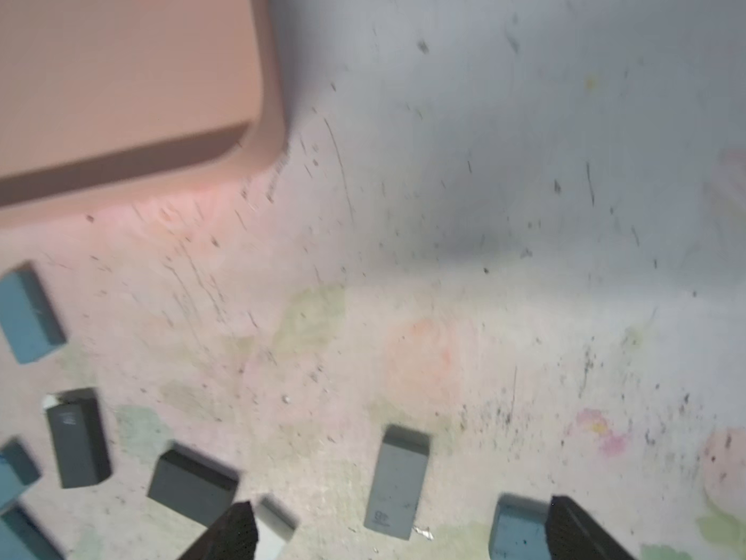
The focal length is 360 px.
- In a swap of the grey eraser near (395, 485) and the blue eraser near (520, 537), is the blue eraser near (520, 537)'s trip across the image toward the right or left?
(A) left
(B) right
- (A)
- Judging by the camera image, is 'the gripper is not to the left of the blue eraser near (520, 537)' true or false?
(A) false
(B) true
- (A)
